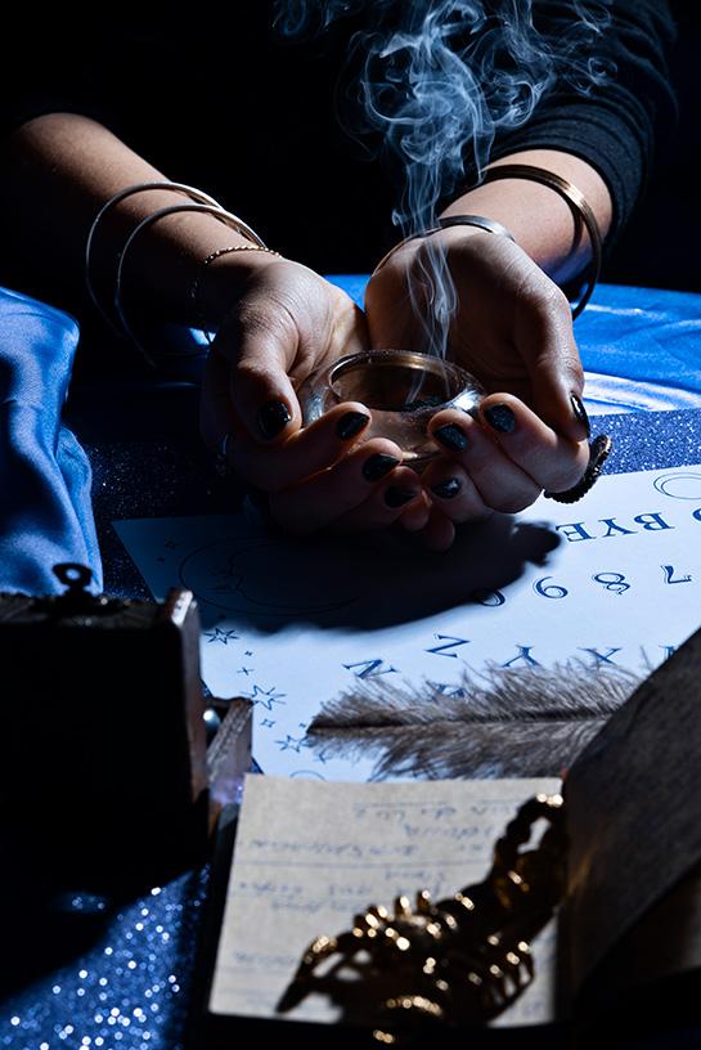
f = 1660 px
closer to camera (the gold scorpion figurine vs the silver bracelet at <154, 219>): gold scorpion figurine
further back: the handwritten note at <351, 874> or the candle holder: candle holder
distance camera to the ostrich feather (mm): 527
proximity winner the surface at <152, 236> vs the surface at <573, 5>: surface at <152, 236>
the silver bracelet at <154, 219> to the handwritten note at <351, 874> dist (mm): 432
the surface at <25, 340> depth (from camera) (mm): 706
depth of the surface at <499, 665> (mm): 559
